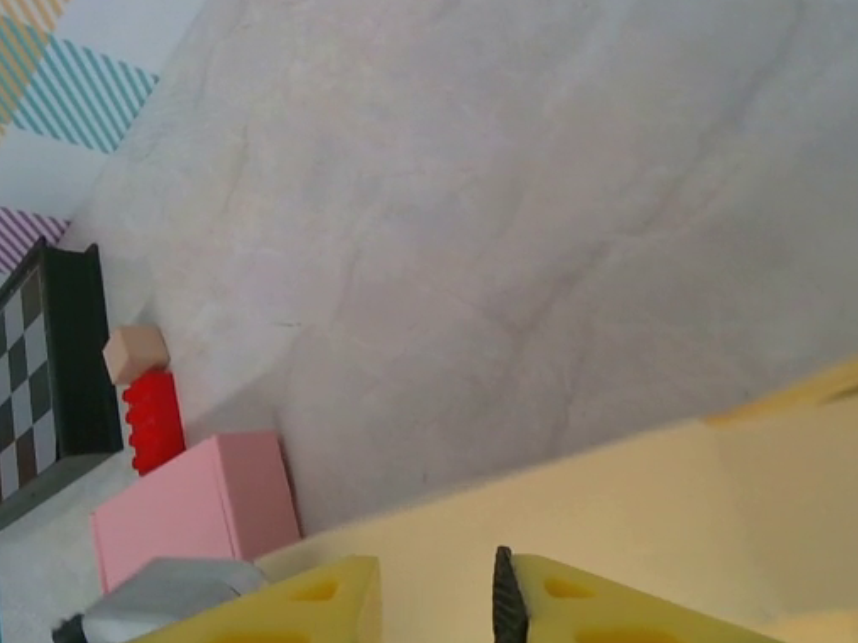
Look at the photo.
Operator: Hit the pink box @ (220, 501) sideways toward the farthest side edge of the frame. Which way is that, left or right?
Robot: Right.
Operator: Is the beige cube @ (134, 352) lost if only the right half of the frame is kept?
Robot: Yes.
Operator: Would the NumPy slice img[:, img.shape[1] // 2:] include the beige cube @ (134, 352)?
Robot: No.
